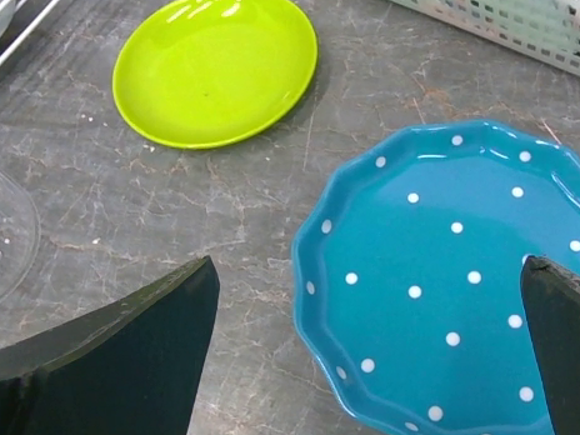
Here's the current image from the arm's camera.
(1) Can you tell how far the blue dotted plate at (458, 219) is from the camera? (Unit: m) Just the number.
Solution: 0.315
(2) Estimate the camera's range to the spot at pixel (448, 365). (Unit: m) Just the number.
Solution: 0.280
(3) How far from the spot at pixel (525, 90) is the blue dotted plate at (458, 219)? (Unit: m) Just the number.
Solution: 0.117
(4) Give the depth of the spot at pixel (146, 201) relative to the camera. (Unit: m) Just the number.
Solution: 0.381
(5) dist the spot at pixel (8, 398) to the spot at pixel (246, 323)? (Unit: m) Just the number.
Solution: 0.258
